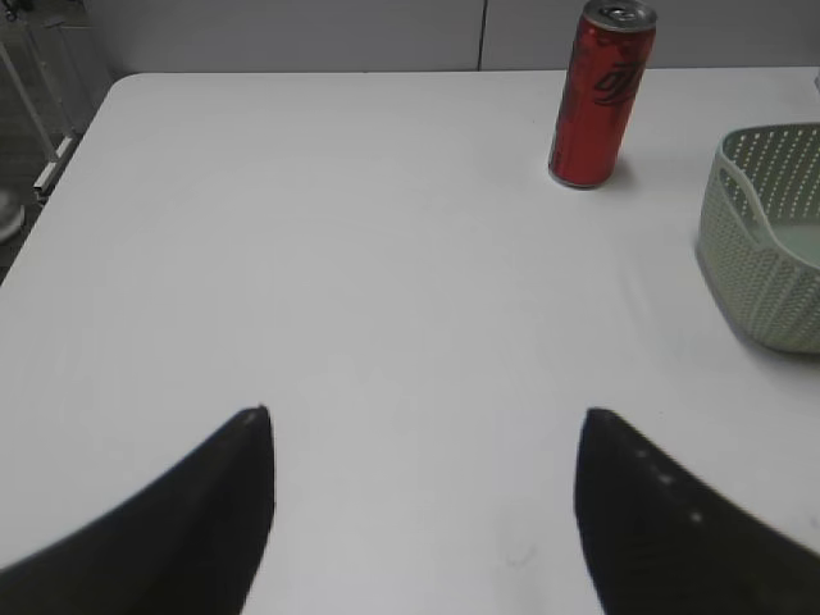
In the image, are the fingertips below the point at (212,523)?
no
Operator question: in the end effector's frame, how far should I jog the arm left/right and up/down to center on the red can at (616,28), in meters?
right: 0.147 m, up: 0.082 m
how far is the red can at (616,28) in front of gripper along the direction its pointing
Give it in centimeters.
40.3 cm
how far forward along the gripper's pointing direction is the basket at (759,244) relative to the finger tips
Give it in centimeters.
28.3 cm
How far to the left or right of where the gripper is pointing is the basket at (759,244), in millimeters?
right: 215 mm
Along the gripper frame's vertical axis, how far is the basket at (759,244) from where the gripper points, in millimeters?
down: 46 mm
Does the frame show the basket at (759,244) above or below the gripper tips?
above
